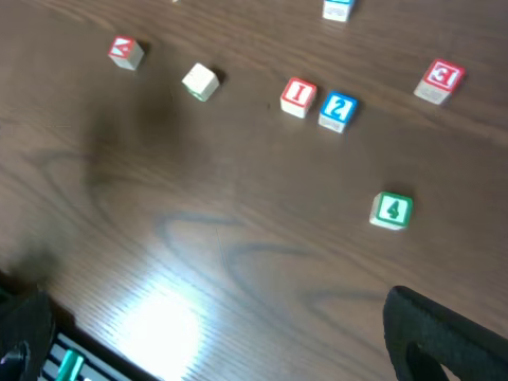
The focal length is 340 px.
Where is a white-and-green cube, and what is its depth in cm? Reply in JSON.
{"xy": [392, 205], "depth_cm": 33.9}
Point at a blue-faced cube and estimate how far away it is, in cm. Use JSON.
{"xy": [340, 105], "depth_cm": 37.1}
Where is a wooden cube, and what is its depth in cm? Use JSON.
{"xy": [126, 53], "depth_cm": 44.9}
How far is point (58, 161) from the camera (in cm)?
47.7
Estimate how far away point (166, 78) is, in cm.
46.3
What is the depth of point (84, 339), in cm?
41.7
